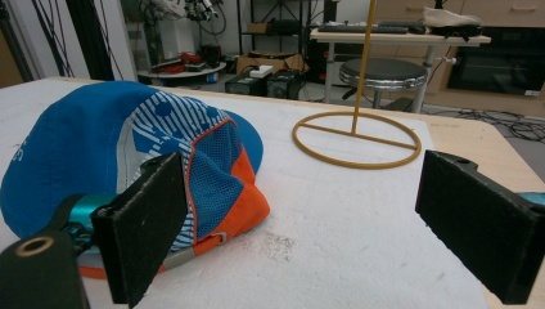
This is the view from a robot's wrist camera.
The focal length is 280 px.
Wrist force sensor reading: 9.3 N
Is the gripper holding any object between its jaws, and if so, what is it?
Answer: The gripper's jaws are open, and nothing is held between them.
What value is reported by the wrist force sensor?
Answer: The wrist force sensor reports a value of 9.3 N.
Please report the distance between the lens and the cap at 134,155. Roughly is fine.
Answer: It's about 0.17 m away.
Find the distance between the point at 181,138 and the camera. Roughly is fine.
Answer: Its depth is about 0.19 m.
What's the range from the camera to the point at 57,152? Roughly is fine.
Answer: Depth: 0.15 m.
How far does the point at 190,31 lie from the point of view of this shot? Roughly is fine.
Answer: Roughly 3.03 m.
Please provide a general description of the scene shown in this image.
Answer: A blue and orange cap lies on a white-covered table between and beside the dark jaws of a gripper. A stand with a golden-yellow ring-shaped base and an upright rod is placed further back on the table. The background shows a cluttered workspace with a round stool, a side table, shelving and various pieces of equipment.
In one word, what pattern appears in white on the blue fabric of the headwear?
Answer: Stripes
